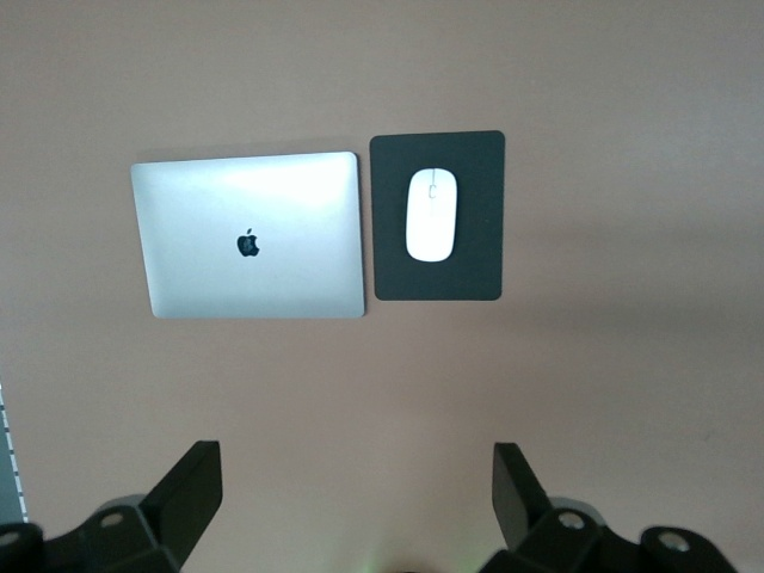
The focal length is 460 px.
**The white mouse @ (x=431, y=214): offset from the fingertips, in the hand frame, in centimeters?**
Right: 6.5 cm, up: 12.0 cm and forward: 40.6 cm

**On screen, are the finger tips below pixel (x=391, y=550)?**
No

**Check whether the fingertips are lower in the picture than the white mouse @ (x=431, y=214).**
Yes

